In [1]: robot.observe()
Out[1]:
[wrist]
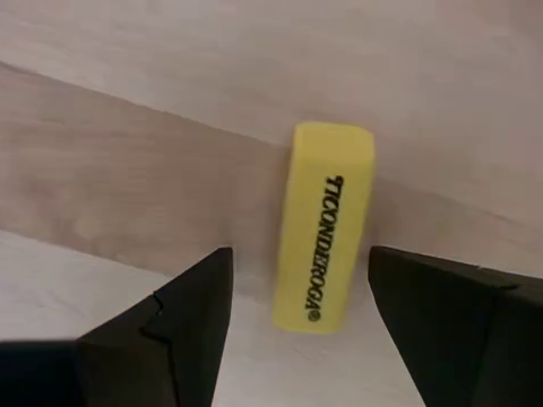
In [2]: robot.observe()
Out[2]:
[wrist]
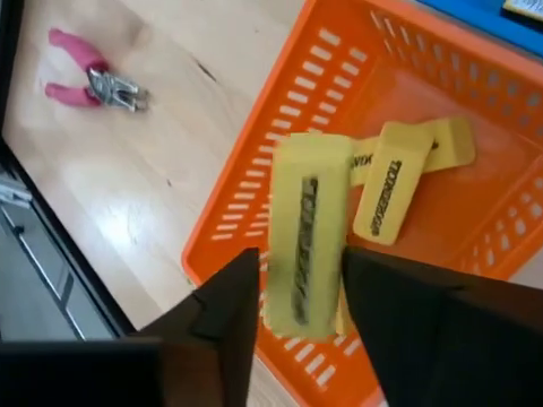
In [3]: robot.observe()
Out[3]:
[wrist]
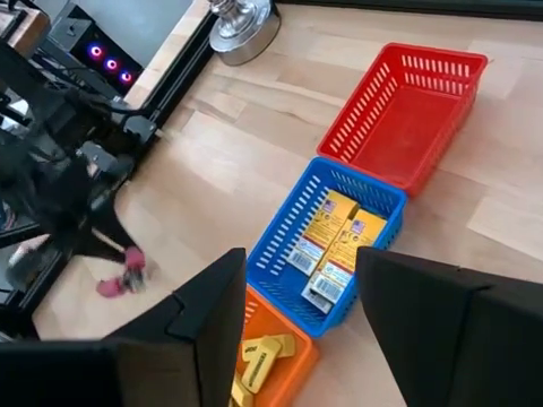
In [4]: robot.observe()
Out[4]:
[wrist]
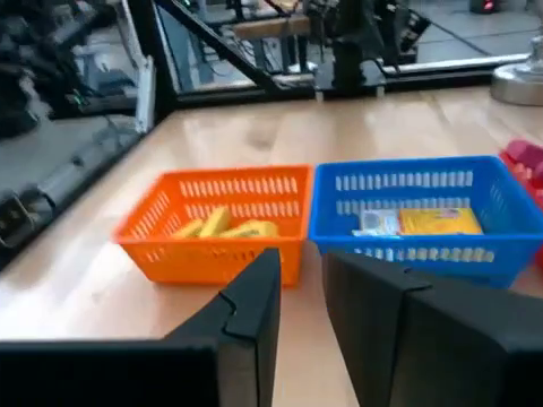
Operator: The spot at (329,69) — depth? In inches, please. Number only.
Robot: 29.0
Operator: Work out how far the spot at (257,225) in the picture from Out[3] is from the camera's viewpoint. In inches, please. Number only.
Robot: 18.8
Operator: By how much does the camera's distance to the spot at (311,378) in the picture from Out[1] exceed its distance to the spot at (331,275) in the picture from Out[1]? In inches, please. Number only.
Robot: 1.0
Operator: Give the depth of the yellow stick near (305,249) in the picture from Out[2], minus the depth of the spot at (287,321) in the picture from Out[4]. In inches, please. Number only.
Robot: -6.4
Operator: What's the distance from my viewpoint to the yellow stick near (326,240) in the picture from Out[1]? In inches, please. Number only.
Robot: 3.9
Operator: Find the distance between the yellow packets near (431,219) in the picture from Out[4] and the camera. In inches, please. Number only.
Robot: 12.7
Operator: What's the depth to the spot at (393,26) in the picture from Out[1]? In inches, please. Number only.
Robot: 3.7
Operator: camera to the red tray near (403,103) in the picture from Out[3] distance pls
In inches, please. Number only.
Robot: 17.1
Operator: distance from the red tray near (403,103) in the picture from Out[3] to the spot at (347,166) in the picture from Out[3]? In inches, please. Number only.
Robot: 5.1
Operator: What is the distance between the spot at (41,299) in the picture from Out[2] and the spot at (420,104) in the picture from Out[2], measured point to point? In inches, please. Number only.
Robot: 105.9
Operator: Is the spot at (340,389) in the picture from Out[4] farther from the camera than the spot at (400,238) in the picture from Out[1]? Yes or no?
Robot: Yes.
